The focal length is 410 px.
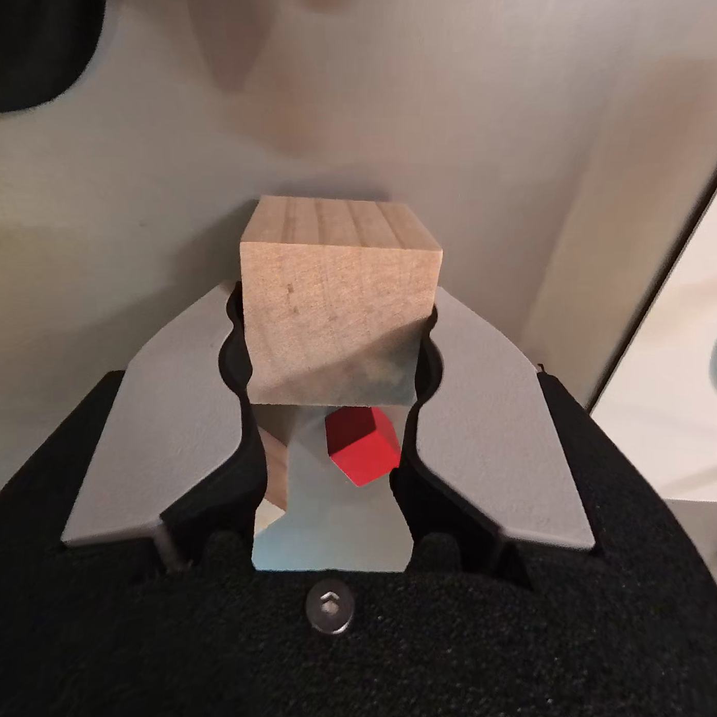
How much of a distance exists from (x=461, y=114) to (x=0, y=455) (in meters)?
0.248

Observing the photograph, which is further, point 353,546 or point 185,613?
point 353,546

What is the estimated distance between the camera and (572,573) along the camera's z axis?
62 mm

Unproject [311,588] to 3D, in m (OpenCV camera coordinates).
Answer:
(-0.006, 0.028, 0.054)

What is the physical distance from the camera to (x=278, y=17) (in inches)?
4.58

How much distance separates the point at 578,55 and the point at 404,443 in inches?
5.70

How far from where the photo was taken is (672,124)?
0.493 feet

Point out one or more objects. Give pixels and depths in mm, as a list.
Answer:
- red cube (361, 448): 183 mm

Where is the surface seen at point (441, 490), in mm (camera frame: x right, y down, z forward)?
(13, 21, 71)

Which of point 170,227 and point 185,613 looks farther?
point 170,227

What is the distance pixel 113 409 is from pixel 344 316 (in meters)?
0.057

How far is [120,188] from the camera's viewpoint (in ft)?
0.446

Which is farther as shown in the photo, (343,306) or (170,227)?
(170,227)

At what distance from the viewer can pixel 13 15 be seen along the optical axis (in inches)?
3.73

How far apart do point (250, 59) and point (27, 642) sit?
0.147 metres

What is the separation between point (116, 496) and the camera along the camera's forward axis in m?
0.065

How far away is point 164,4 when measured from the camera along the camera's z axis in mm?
110

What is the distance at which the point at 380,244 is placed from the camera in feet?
0.335
